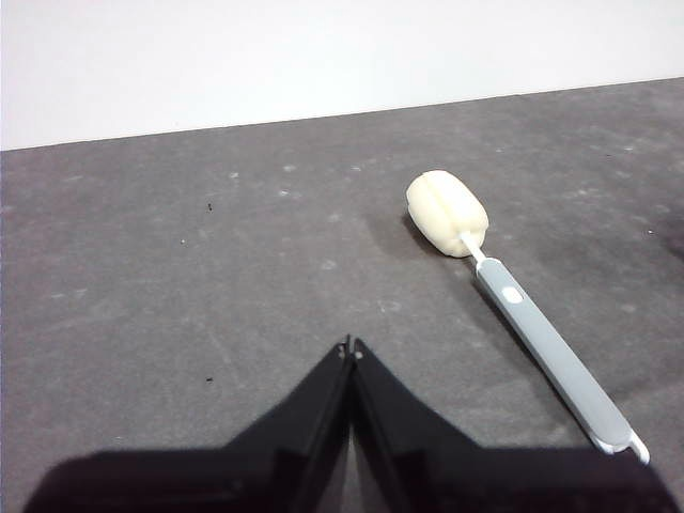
Prompt: Depth reading at pixel (226, 68) in cm? Round it. Answer in a sentence.
Response: Pixel (226, 68) sits about 68cm away.

Prompt: how far away is pixel (149, 408) from the camera in this shot
I need it in cm. Round it. Answer in a sentence.
Response: The depth is 28cm.

Prompt: What's the z-distance of pixel (652, 325) from the camera in cm? Round it. Tell me briefly.
Response: Roughly 32cm.

Prompt: How far is pixel (345, 245) away from pixel (226, 68) in cm? Round it. Tell me briefly.
Response: Best guess: 40cm.

Prompt: What's the camera-distance offset of pixel (345, 245) beyond pixel (328, 401) in cm? Round it. Tell me briefly.
Response: About 33cm.

Prompt: Who's farther from the camera here, pixel (36, 278) or pixel (464, 330)? Answer in a sentence.
Response: Pixel (36, 278) is more distant.

